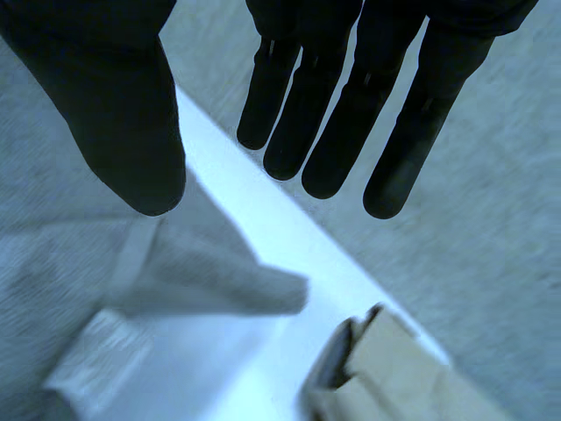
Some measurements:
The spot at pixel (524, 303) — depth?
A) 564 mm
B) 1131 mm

A

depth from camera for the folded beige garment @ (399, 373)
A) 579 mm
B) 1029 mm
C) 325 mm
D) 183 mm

C

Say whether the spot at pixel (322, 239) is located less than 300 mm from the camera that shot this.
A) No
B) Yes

A

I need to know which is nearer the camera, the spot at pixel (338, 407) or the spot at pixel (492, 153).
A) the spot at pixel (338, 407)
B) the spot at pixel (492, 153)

A

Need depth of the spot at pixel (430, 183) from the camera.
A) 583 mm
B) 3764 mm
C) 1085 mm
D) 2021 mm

A

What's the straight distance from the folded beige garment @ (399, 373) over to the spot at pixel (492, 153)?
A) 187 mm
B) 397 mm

B

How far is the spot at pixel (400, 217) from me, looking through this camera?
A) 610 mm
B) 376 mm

A

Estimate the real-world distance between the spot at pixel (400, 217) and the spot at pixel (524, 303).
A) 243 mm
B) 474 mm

A

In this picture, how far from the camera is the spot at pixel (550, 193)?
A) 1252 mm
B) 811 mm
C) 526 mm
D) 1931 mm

C

